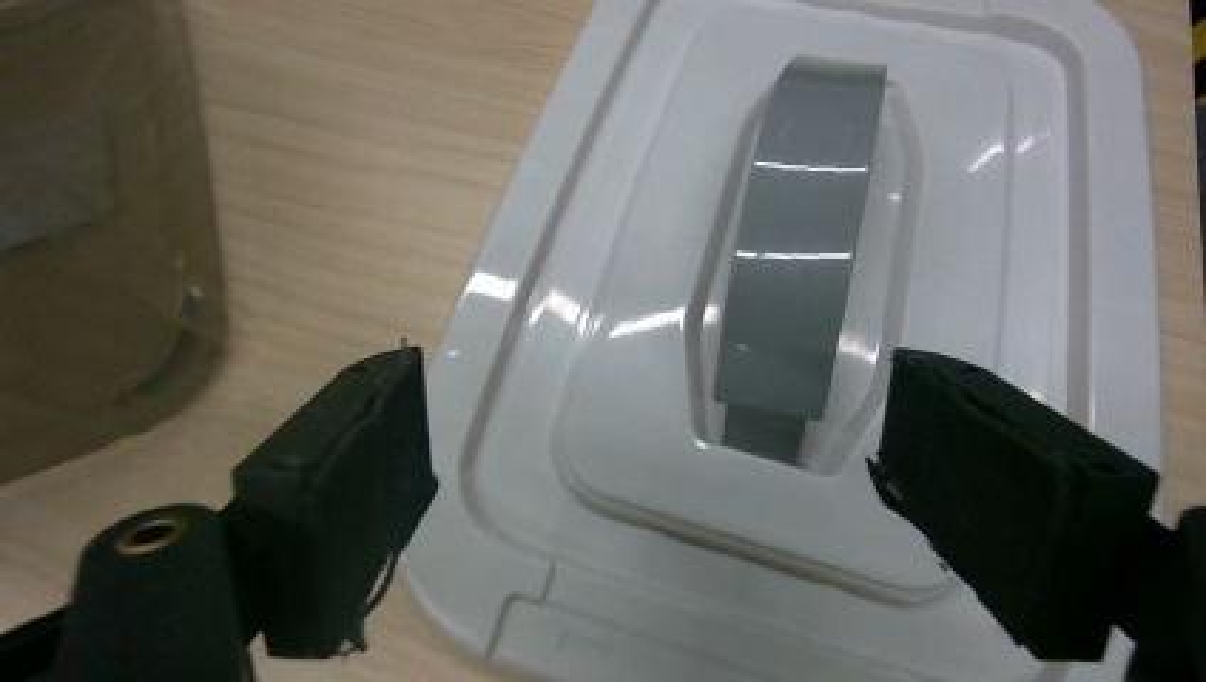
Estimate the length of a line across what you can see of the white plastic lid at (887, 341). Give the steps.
Actual span: about 18.5 cm
Endpoints: (442, 341), (1159, 341)
Span in pixels = 1159 - 442 = 717 px
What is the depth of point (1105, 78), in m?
0.188
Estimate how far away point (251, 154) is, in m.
0.205
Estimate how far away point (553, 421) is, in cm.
16.1
